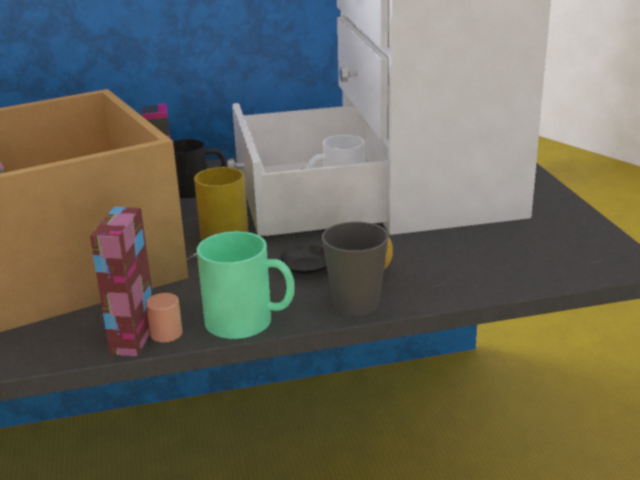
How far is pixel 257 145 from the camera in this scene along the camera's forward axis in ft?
5.274

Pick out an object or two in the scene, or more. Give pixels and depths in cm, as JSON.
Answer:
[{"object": "cup", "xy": [355, 267], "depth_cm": 112.3}, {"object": "mug", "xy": [221, 201], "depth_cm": 132.3}]

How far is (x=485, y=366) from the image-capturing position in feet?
6.809

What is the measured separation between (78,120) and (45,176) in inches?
12.28

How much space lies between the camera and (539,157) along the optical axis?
3283 mm

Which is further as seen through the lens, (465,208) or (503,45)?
(465,208)

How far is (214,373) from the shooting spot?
199.1 cm

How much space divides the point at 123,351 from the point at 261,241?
23.1 centimetres

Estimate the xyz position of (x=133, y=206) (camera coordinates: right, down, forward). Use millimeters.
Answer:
(-263, -47, 1190)

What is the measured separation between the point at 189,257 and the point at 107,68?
1.673ft

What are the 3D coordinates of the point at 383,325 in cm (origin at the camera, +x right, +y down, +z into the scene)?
(8.7, 11.7, 115.7)

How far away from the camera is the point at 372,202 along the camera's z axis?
1382mm

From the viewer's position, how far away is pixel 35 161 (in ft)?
4.550

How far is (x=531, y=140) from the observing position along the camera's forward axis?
1.364 metres

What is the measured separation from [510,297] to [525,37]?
400 millimetres

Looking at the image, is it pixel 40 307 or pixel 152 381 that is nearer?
pixel 40 307

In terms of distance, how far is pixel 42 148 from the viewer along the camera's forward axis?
1384 millimetres

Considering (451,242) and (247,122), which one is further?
(247,122)
